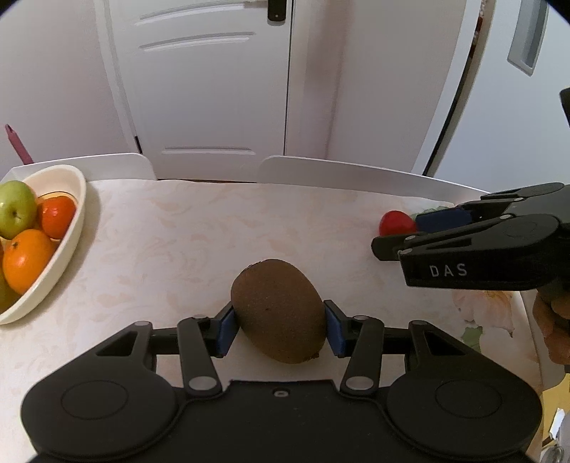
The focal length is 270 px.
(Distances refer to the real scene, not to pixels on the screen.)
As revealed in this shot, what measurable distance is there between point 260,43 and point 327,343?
1039mm

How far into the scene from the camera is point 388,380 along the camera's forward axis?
0.146 m

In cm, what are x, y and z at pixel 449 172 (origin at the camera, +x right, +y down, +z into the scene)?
(21.9, -9.7, 28.6)

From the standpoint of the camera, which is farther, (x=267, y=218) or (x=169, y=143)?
(x=169, y=143)

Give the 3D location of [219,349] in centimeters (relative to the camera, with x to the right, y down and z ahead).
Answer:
(-2.6, 4.3, 10.4)

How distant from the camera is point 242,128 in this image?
3.649 ft

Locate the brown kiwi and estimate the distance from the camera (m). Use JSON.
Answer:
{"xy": [280, 310], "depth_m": 0.128}

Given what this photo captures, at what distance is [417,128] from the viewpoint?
0.274 m

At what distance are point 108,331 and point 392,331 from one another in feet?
0.591

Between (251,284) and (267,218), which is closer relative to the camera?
(251,284)

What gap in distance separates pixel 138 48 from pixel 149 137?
1.589 feet

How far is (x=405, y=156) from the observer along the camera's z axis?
31.6 centimetres

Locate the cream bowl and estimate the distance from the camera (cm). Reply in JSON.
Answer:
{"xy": [79, 214], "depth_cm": 17.6}

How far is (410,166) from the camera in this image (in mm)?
299

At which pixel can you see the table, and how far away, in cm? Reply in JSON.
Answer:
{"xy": [200, 228], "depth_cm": 21.3}

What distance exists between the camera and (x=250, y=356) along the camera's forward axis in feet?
0.508

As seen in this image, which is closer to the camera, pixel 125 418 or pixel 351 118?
pixel 125 418

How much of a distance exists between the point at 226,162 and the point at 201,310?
1217 millimetres

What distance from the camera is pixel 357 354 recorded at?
2.96 inches

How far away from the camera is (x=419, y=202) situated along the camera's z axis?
0.229 m
